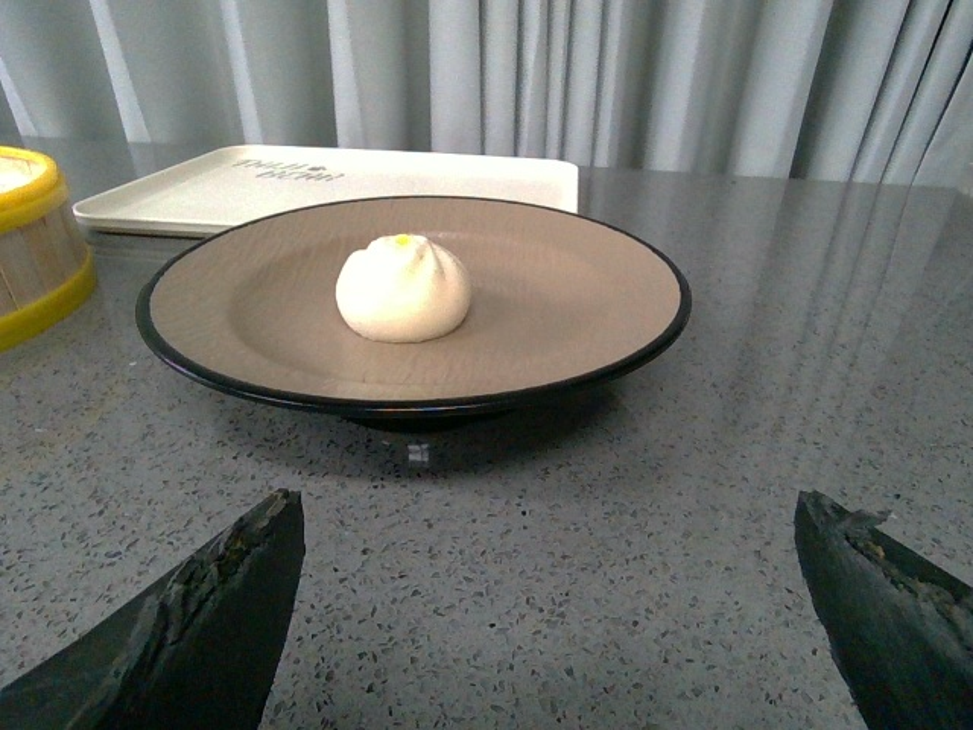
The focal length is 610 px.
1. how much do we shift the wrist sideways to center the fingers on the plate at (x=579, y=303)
Maybe 1.4 inches to the right.
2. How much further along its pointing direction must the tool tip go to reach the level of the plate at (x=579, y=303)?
The plate at (x=579, y=303) is 7.3 inches ahead.
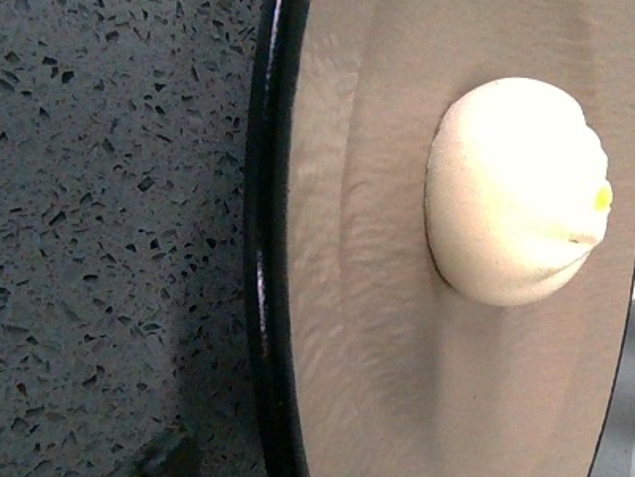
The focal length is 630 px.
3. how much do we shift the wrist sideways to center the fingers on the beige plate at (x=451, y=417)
Maybe 0.6 inches to the right.
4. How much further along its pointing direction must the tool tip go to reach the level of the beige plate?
The beige plate is 2.7 inches ahead.
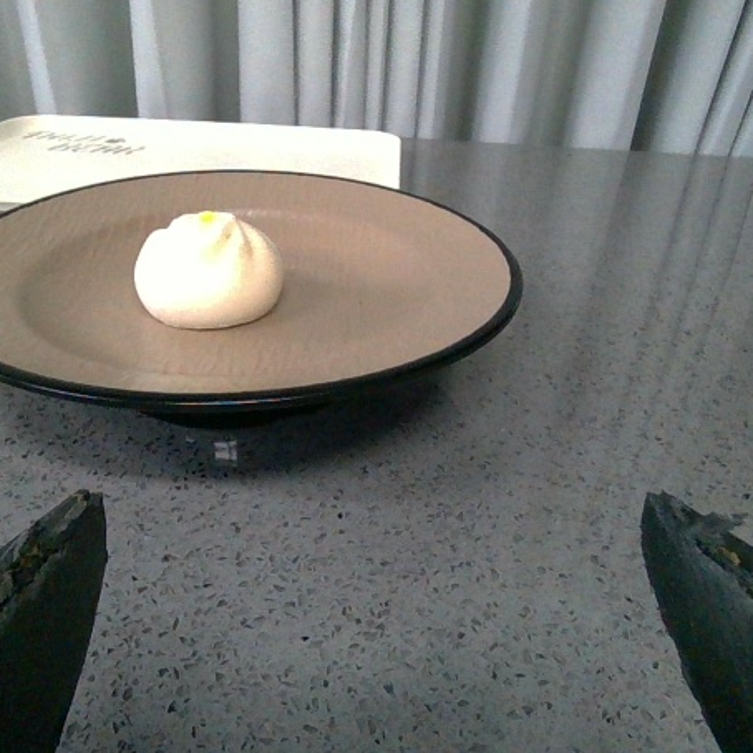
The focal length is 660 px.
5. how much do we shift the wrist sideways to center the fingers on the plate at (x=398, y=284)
Maybe 1.2 inches to the right.
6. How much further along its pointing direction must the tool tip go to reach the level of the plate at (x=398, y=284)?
The plate at (x=398, y=284) is 7.4 inches ahead.
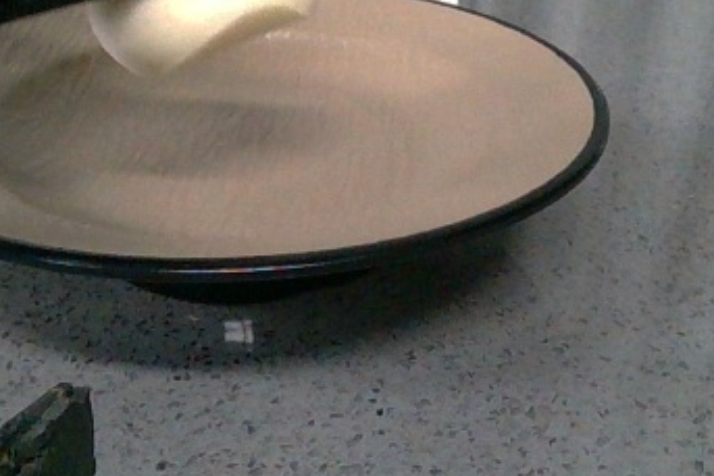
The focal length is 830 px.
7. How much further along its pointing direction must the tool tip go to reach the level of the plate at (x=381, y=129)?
The plate at (x=381, y=129) is 7.7 inches ahead.
